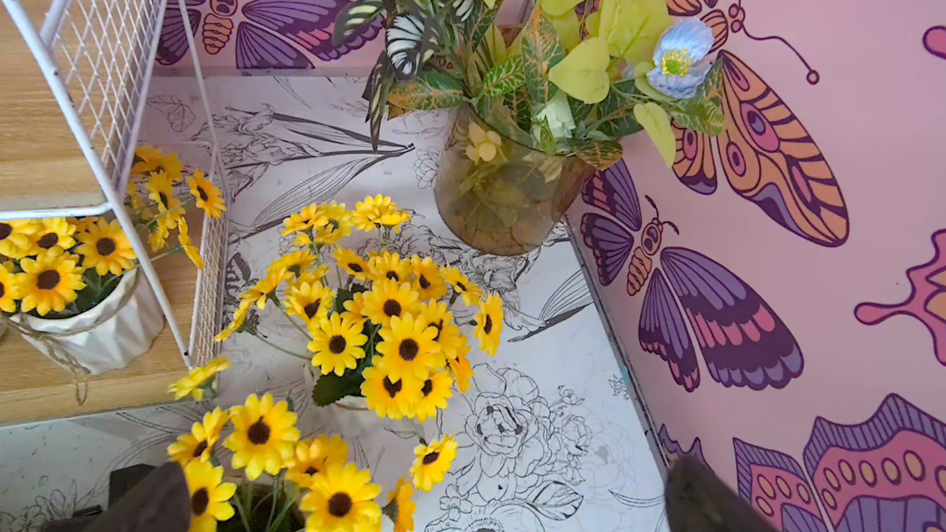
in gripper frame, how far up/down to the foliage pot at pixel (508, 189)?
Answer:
Down 9.4 centimeters
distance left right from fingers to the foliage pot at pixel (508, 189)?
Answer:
Right 7.2 centimeters
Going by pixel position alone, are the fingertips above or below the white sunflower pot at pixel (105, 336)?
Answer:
Below
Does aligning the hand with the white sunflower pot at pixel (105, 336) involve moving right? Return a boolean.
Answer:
False
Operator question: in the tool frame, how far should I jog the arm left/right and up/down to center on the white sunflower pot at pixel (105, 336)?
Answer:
Left 24.0 centimeters, down 14.8 centimeters
